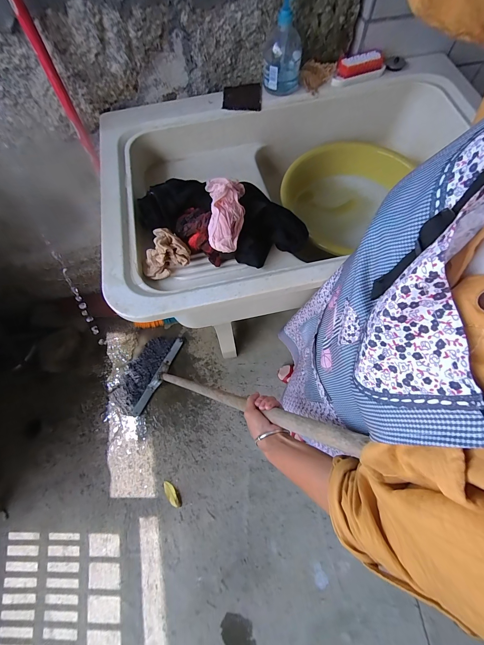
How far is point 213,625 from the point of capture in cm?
91.8

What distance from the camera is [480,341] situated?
0.430 ft

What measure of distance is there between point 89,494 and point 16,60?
1349 mm

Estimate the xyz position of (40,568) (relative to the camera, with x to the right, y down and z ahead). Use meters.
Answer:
(-0.749, 0.919, 0.997)

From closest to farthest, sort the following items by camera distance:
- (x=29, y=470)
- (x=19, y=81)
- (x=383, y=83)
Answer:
(x=19, y=81), (x=383, y=83), (x=29, y=470)

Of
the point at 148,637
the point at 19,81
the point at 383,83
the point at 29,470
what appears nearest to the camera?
the point at 19,81

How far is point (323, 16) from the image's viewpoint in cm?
60.7

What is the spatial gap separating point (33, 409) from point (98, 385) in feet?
0.938

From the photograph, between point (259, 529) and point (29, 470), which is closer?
point (259, 529)

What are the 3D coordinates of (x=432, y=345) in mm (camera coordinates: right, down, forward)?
(102, 12, 143)

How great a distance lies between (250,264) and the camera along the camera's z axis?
52.0 centimetres

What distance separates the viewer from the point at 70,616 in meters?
0.955

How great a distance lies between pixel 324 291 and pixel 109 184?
0.507 metres

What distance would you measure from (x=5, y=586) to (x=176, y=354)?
1.028 meters

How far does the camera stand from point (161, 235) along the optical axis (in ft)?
1.688

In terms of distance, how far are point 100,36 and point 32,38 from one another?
0.123m

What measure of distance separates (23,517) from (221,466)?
0.802 meters

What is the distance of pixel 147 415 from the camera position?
1159 mm

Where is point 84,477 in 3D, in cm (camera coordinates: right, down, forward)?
(-64.6, 63.9, 109.9)

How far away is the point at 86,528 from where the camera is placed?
1.041 m

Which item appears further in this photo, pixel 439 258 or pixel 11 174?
pixel 11 174

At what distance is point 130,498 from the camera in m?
1.058
